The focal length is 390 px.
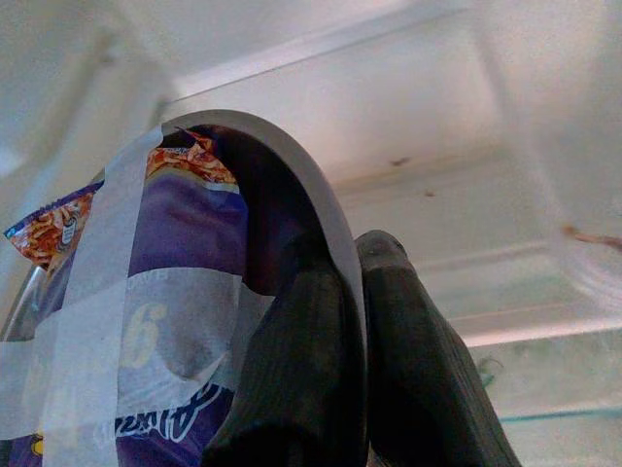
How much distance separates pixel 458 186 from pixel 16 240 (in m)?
0.352

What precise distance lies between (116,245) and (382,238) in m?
0.070

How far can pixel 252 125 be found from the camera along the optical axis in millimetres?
114

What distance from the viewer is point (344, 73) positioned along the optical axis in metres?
0.300

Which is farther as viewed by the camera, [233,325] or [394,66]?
[394,66]

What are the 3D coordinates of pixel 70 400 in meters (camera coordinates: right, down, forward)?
(-0.057, 0.040, 0.093)

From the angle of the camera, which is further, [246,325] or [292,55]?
[292,55]

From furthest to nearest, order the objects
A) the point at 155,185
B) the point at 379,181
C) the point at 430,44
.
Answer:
the point at 379,181
the point at 430,44
the point at 155,185

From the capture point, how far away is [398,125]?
35.4 centimetres

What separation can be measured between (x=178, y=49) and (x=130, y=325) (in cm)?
24.8

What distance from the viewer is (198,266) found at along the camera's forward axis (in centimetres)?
9.5

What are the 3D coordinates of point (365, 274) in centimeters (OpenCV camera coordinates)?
(1.0, 0.8, 7.5)

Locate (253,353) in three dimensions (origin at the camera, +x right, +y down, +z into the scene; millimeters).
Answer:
(-9, 19, 62)

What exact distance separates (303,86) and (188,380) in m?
0.269

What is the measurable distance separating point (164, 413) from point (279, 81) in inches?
10.66

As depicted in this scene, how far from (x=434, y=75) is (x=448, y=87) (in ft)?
0.058

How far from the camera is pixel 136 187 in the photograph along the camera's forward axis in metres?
0.116

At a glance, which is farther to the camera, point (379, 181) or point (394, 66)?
point (379, 181)

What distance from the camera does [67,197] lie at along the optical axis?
0.132 metres

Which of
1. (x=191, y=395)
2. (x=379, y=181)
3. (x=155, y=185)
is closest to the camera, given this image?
(x=191, y=395)

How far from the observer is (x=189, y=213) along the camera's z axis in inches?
4.13

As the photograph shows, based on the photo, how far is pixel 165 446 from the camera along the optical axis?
78 millimetres

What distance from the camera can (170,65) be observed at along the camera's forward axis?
0.290m
